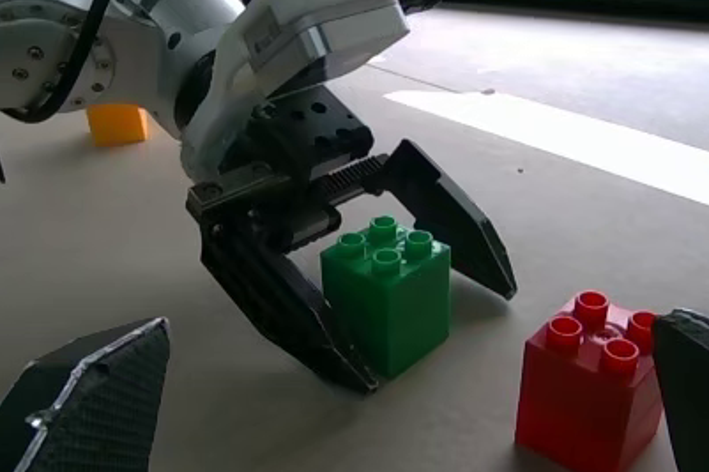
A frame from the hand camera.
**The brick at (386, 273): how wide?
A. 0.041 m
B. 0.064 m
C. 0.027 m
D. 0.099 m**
A.

